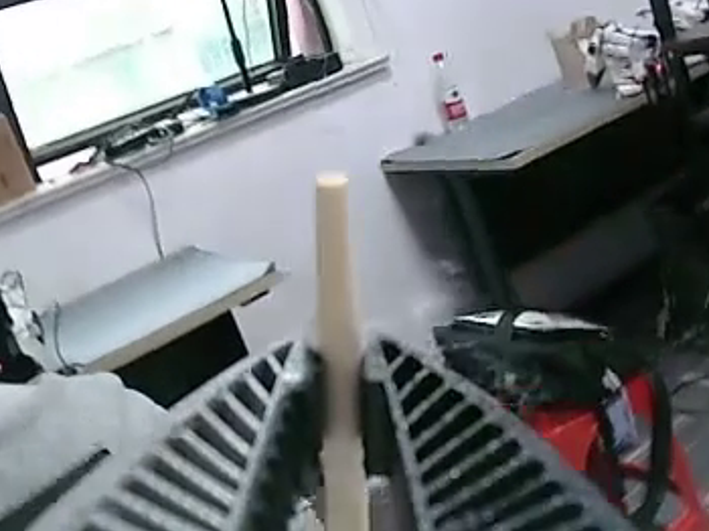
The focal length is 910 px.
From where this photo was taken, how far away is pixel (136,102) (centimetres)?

roughly 228 centimetres

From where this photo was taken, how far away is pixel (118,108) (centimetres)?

roughly 227 centimetres

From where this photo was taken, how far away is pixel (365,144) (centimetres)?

roughly 232 centimetres

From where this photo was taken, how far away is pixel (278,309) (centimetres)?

roughly 225 centimetres

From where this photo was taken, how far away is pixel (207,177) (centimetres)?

roughly 215 centimetres

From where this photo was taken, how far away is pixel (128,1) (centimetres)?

roughly 223 centimetres

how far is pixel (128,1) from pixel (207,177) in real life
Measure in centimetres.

roughly 50 centimetres

